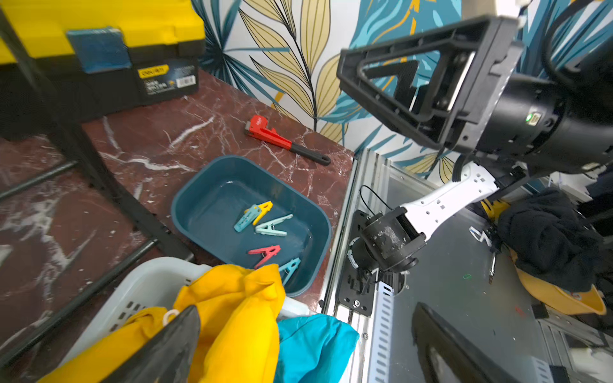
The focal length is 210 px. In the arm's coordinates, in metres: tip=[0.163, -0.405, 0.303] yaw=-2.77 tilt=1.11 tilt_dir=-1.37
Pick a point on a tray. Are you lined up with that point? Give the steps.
Tray: at (215, 199)
Spot straight below the gripper: (259, 332)
Offset right in the image ≈ -0.084 m
Offset up in the image ≈ 0.209 m
Image right, in the arm's axes = (cos(yaw), sin(yaw)) = (cos(-2.77), sin(-2.77)) = (-0.932, -0.363)
Image up, in the arm's axes = (-sin(yaw), cos(yaw)) = (0.363, -0.932)
Move = offset right · image right + offset up · image up = -0.084 · (-0.932, -0.363) + 0.209 · (0.363, -0.932) = (0.154, -0.164) m
Goal = tip + move = (0.163, -0.405) + (0.154, -0.164) = (0.317, -0.569) m
Length of the move = √(0.154² + (-0.164)²) = 0.225 m
Lined up (within 0.02 m)? 0.225 ≥ 0.02, so no
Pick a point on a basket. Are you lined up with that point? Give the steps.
Basket: at (146, 282)
Spot straight below the gripper: (259, 332)
Offset right in the image ≈ -0.121 m
Offset up in the image ≈ 0.046 m
Image right, in the arm's axes = (cos(yaw), sin(yaw)) = (cos(-2.77), sin(-2.77)) = (-0.932, -0.363)
Image up, in the arm's axes = (-sin(yaw), cos(yaw)) = (0.363, -0.932)
Move = offset right · image right + offset up · image up = -0.121 · (-0.932, -0.363) + 0.046 · (0.363, -0.932) = (0.129, 0.001) m
Goal = tip + move = (0.163, -0.405) + (0.129, 0.001) = (0.292, -0.404) m
Length of the move = √(0.129² + 0.001²) = 0.129 m
Lined up (within 0.02 m)? 0.129 ≥ 0.02, so no
